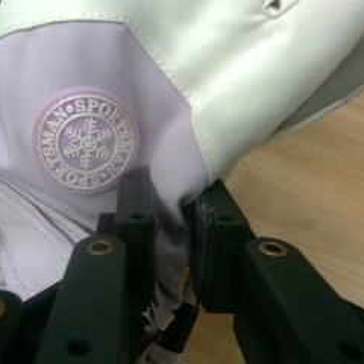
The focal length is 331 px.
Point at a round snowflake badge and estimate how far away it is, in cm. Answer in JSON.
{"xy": [87, 141], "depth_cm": 9.1}
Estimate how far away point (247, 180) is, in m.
0.244
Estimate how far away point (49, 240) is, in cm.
9.5
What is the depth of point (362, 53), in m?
0.090
